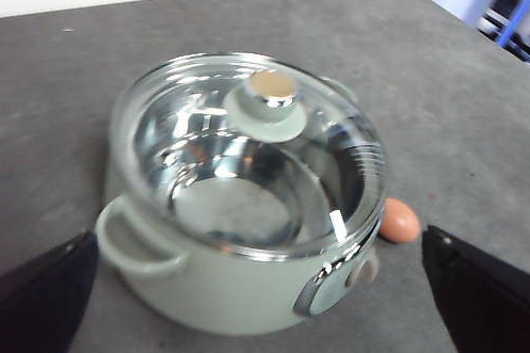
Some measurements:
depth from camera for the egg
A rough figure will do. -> Roughly 53 cm.
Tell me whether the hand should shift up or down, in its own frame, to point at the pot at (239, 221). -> Move down.
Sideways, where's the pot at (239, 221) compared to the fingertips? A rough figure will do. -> About 2 cm left.
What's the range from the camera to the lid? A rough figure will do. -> Its depth is about 53 cm.
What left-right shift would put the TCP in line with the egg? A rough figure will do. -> That's 15 cm right.
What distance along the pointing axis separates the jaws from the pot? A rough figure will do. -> 32 cm in the pointing direction.
